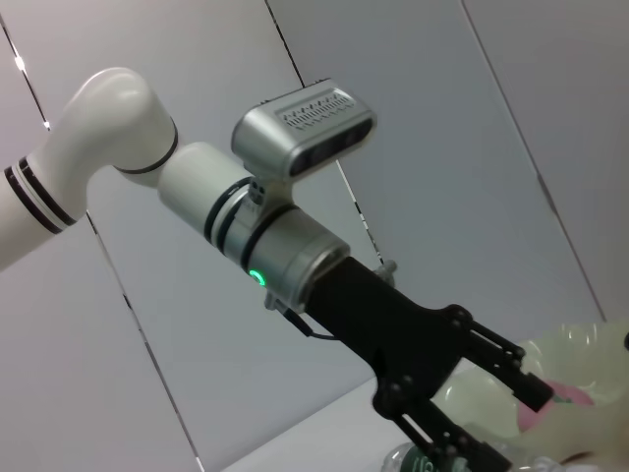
**Question:** How far does point column 500, row 108 lie from the point of view of this shot? Roughly is fine. Reply in plain English.
**Answer:** 661 mm or so.

**Question:** How far does the pale fruit plate at pixel column 570, row 359 lie from the point of view of this shot? Roughly is fine. Reply in plain English.
**Answer:** 603 mm or so.

**Question:** How far does point column 189, row 368 lie from the point of view of this shot? Roughly is fine. Reply in plain English.
**Answer:** 877 mm or so.

**Question:** How far does point column 184, row 77 lie from the point of view of this shot? Roughly is fine. Reply in plain English.
**Answer:** 934 mm or so.

**Question:** How far does point column 87, row 435 lie from the point of view of this shot? Roughly is fine. Reply in plain English.
**Answer:** 813 mm or so.

**Question:** How far does point column 240, row 443 lie from the point of view of this shot? Roughly is fine. Reply in plain English.
**Answer:** 889 mm or so.

**Question:** how far away is the pale fruit plate at pixel column 570, row 359 from point column 87, row 435
Roughly is fine. Reply in plain English.
**Answer:** Somewhere around 621 mm.

**Question:** Is point column 485, row 50 further away from the camera than point column 183, row 286? True or false?
**Answer:** False

